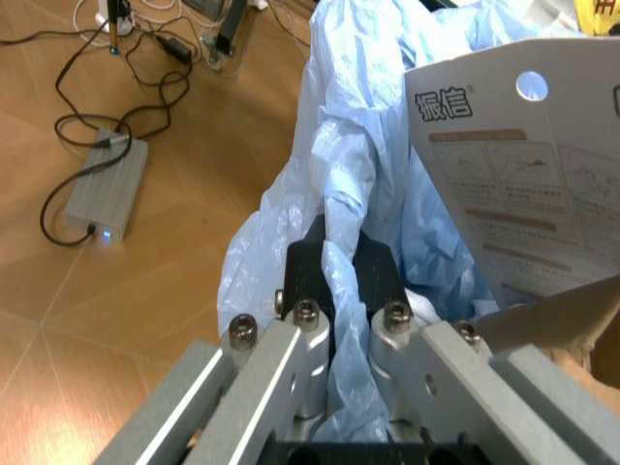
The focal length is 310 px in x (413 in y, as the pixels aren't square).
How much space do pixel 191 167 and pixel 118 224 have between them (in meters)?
0.29

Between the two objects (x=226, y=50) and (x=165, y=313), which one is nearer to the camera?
(x=165, y=313)

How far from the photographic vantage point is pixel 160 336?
0.77 metres

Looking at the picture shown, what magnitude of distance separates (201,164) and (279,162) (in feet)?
0.96

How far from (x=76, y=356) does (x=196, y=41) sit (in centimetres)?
104.3

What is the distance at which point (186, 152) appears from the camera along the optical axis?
3.449ft

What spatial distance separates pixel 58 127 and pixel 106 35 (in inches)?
15.37

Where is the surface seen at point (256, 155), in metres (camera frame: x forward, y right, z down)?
(1.172, -0.193, -0.222)

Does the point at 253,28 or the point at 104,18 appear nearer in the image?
the point at 104,18

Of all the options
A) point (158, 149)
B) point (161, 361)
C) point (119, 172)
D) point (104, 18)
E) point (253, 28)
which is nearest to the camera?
point (161, 361)

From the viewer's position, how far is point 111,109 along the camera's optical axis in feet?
3.30

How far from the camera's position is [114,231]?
0.81 m

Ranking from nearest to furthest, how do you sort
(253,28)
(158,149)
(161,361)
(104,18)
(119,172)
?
1. (161,361)
2. (119,172)
3. (158,149)
4. (104,18)
5. (253,28)

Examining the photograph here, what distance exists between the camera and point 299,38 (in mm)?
1680

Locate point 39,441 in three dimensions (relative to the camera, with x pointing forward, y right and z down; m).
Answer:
(0.602, -0.522, 0.301)

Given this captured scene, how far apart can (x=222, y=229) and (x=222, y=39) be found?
0.59 m

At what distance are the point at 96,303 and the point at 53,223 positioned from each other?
20.4 centimetres

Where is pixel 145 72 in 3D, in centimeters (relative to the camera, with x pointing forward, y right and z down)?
(113.5, -59.3, -44.5)

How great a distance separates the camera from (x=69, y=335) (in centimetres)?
69.5

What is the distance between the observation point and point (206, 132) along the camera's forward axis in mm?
1125

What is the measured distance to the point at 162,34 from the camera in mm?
1259

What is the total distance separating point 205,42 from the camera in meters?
1.25

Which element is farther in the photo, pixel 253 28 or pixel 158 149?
pixel 253 28
